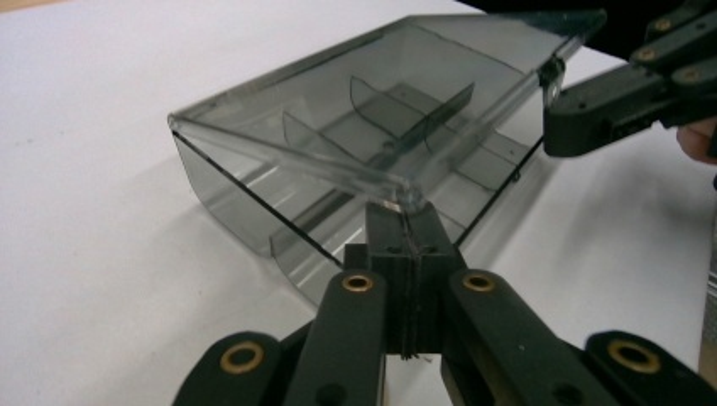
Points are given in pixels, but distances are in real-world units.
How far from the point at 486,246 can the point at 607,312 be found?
6.1cm

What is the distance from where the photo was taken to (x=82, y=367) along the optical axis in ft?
0.430

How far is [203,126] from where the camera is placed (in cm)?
15.4

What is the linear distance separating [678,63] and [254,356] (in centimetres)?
18.7

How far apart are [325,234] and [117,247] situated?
9.4 cm

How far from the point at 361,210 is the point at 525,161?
82 mm

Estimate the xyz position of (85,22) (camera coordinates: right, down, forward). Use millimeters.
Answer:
(-226, -149, 300)

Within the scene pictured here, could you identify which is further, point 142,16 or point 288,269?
point 142,16

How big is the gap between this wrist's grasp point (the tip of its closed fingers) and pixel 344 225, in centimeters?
7.3

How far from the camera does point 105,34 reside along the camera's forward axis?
292mm

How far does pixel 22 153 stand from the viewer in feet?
0.649

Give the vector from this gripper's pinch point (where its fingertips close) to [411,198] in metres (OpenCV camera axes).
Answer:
(0.003, -0.009, -0.024)

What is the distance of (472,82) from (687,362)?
185mm

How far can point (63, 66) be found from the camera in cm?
25.5

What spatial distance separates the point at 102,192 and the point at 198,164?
2.86 inches

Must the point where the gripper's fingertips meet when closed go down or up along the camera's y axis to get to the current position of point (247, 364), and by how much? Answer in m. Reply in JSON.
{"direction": "down", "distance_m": 0.017}

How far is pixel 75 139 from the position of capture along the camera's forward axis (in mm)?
209

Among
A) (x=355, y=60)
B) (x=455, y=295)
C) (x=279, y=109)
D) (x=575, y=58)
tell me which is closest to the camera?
(x=455, y=295)

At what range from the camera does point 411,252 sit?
7.6cm

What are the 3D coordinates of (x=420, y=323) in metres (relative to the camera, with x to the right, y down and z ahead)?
(0.013, 0.025, 0.077)

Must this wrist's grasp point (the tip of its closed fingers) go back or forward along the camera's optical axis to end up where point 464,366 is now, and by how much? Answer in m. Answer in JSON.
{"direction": "back", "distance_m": 0.043}

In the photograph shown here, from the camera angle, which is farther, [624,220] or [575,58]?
[575,58]

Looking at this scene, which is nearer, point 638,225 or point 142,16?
point 638,225

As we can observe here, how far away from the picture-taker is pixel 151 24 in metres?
0.311

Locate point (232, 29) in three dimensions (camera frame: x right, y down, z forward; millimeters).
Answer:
(-111, -152, 320)

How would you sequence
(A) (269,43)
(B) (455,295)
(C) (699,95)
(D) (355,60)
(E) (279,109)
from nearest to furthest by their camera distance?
(B) (455,295) → (C) (699,95) → (E) (279,109) → (D) (355,60) → (A) (269,43)

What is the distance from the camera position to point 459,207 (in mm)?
202
